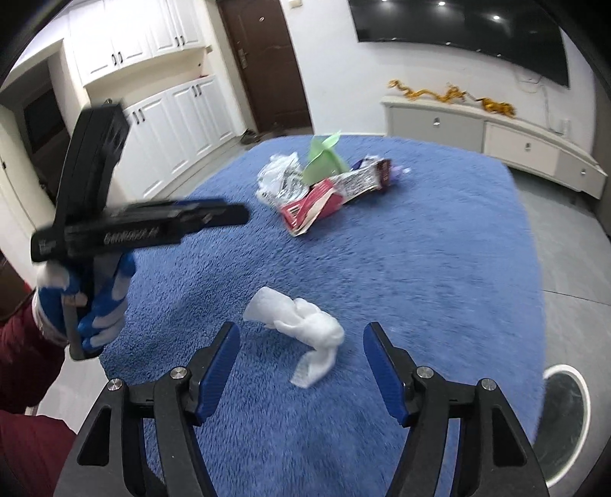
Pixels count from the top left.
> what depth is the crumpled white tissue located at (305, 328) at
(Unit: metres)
about 0.149 metres
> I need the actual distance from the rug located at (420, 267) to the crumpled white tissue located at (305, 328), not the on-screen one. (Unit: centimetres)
about 11.9 centimetres
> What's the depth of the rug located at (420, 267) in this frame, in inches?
about 7.6 inches
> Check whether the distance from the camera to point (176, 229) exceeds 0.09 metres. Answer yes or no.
yes
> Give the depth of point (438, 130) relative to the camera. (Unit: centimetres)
about 102.4 centimetres
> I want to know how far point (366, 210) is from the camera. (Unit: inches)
about 10.4 inches
